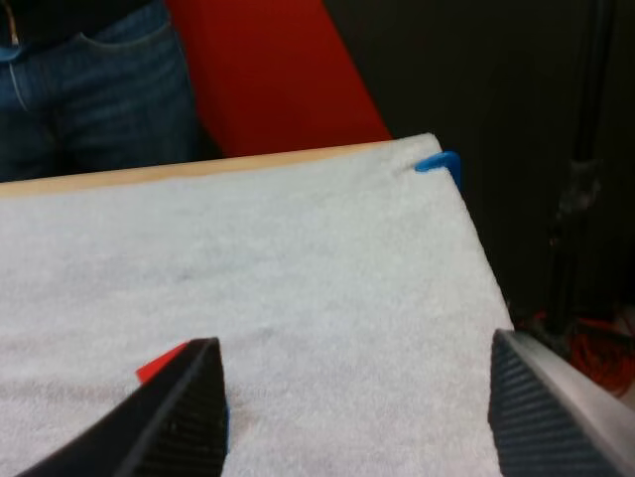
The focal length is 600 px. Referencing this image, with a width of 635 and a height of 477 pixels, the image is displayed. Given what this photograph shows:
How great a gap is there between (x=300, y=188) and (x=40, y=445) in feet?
1.25

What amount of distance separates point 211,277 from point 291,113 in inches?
21.37

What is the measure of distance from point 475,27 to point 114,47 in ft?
1.87

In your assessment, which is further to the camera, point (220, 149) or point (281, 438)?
point (220, 149)

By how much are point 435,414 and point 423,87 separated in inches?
28.80

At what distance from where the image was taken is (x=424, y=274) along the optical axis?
0.57 m

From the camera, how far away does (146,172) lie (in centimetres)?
77.5

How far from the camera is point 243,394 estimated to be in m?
0.47

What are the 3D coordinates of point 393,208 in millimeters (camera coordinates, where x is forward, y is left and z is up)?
(658, -75, 43)

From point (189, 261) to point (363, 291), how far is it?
0.19 metres

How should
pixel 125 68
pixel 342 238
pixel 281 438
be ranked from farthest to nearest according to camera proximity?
pixel 125 68
pixel 342 238
pixel 281 438

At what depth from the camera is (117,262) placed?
626 millimetres

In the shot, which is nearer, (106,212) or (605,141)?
(106,212)

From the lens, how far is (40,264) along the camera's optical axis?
634 millimetres

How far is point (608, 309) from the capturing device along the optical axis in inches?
52.59

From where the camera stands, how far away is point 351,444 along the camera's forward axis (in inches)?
16.94

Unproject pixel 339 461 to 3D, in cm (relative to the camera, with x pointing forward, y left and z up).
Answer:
(42.0, -1.0, -14.8)

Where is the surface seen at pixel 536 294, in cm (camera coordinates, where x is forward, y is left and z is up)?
(134.2, -46.7, -10.3)

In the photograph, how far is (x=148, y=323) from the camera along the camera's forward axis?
54.9 centimetres

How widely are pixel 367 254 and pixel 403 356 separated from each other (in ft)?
0.45

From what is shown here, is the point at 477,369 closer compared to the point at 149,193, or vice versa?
the point at 477,369

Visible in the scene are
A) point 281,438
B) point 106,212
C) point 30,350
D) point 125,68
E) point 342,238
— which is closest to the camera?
point 281,438

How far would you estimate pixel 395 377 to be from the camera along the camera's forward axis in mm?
474
